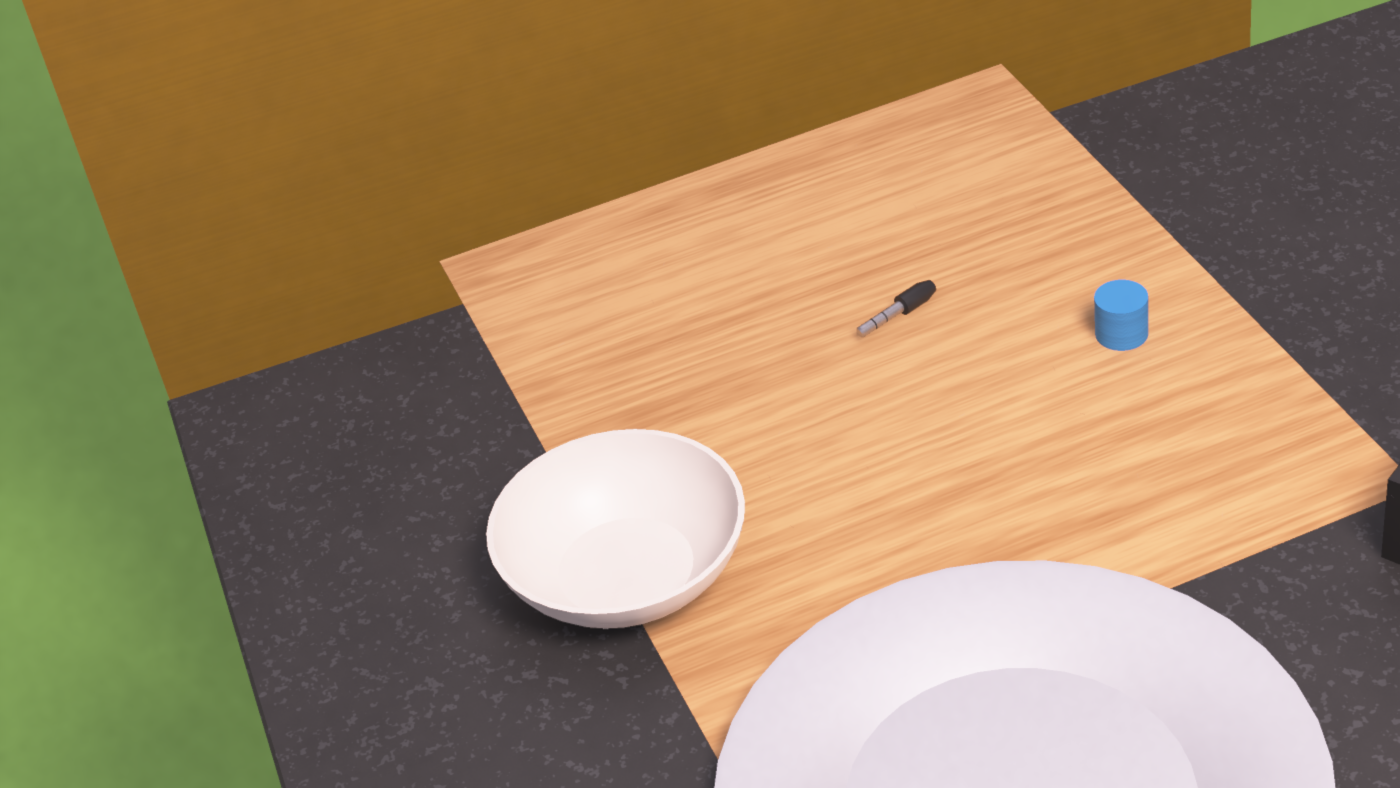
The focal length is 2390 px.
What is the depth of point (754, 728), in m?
1.042
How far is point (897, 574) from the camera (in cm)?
112.1
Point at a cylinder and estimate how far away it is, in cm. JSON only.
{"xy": [1121, 315], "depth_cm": 120.2}
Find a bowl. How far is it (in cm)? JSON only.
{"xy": [617, 527], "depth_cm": 116.3}
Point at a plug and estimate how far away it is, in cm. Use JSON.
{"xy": [900, 306], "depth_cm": 125.4}
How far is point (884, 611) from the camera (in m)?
1.084
